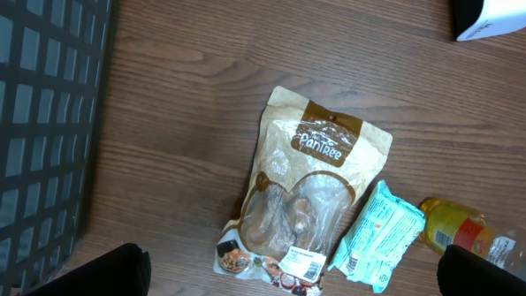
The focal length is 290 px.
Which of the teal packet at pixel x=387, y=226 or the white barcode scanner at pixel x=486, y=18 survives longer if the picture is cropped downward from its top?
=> the teal packet
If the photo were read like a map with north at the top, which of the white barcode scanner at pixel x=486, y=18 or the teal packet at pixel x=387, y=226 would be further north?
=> the white barcode scanner
